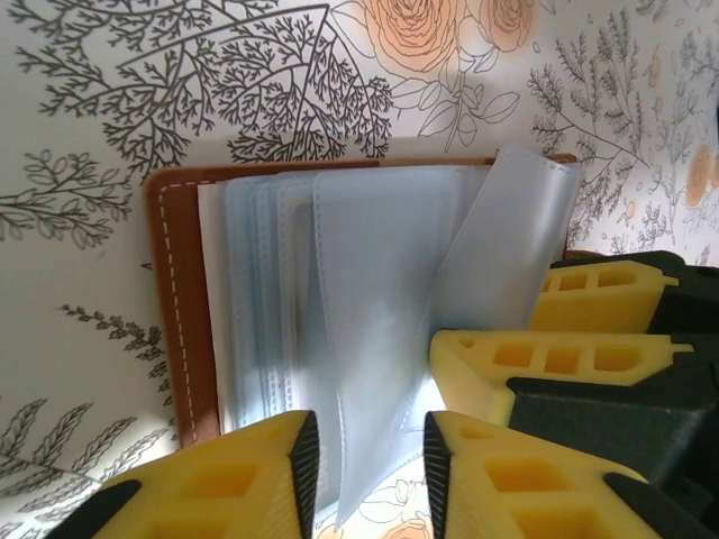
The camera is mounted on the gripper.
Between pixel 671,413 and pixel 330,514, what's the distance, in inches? 3.7
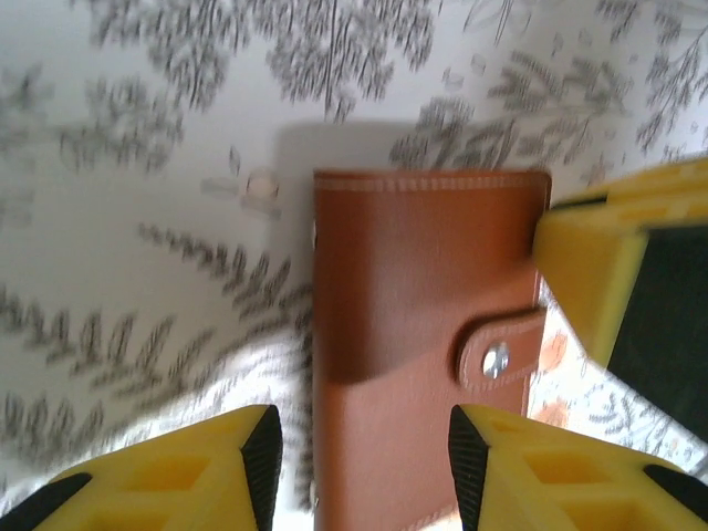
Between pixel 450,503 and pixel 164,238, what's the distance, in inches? 4.5
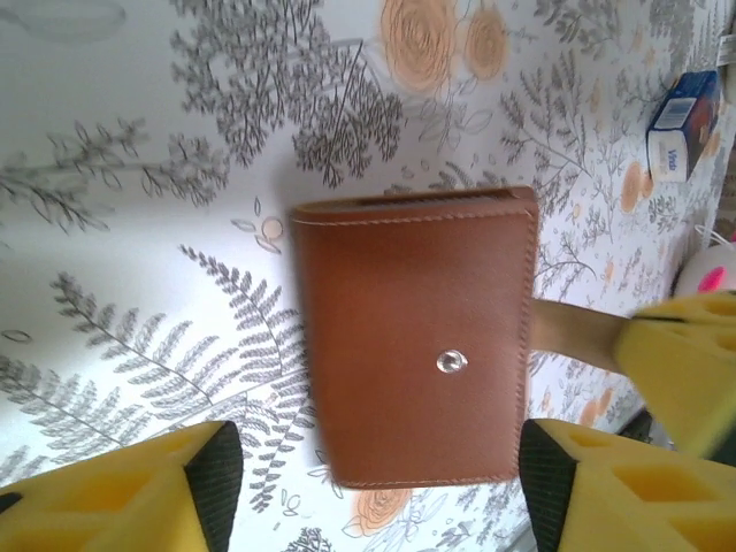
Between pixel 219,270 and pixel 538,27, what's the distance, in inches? 7.5
